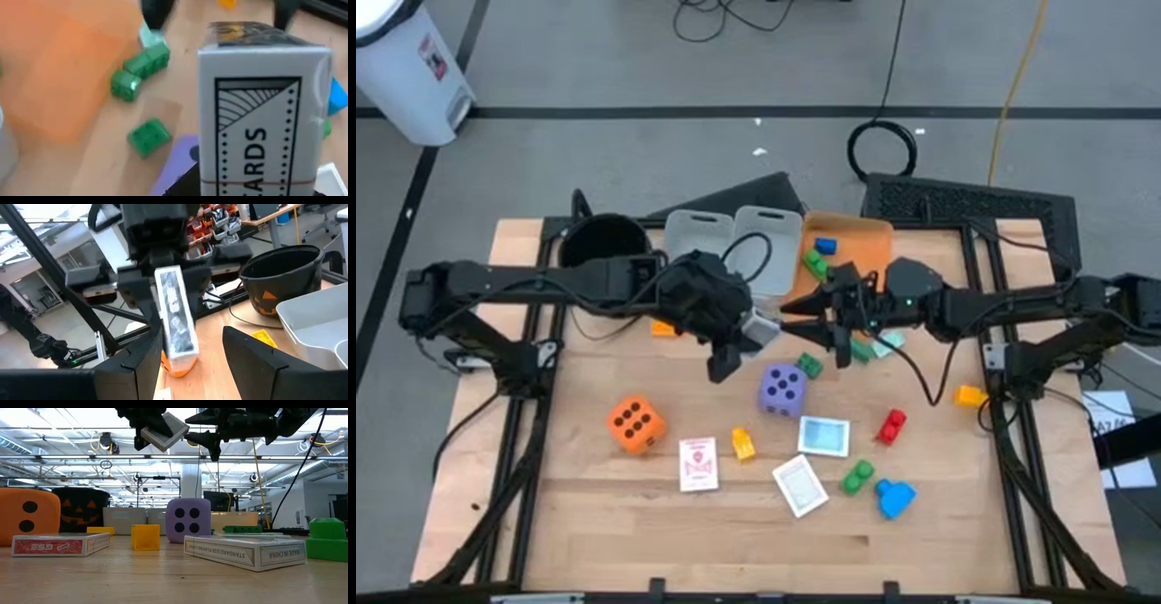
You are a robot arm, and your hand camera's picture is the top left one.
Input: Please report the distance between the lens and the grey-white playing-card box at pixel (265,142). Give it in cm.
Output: About 4.9 centimetres.
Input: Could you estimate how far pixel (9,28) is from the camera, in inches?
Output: 14.8 inches.
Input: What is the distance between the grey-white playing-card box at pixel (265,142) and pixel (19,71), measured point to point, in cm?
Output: It comes to 36.2 centimetres.
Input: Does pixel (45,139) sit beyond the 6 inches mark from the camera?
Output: yes
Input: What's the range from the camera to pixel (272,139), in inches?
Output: Pixel (272,139) sits about 1.9 inches away.
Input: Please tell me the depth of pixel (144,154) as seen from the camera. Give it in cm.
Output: That's 31.3 centimetres.
